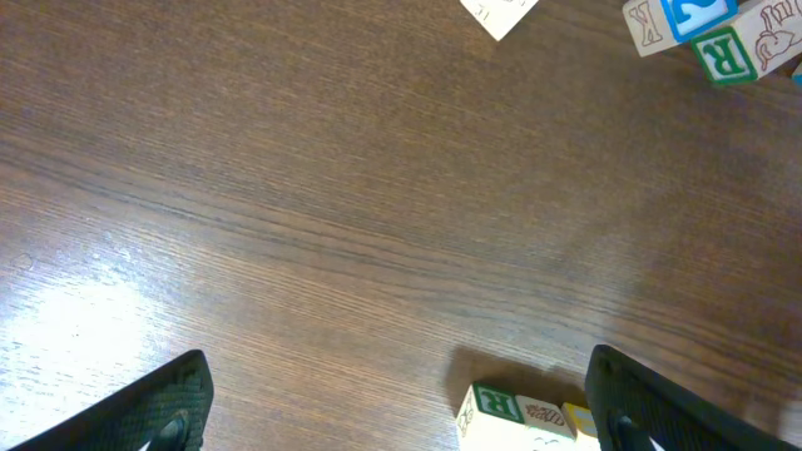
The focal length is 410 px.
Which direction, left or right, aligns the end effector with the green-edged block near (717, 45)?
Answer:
Easy: right.
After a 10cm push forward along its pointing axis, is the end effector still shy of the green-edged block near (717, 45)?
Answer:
Yes
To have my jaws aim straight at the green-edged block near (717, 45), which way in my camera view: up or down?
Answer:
Should be up.
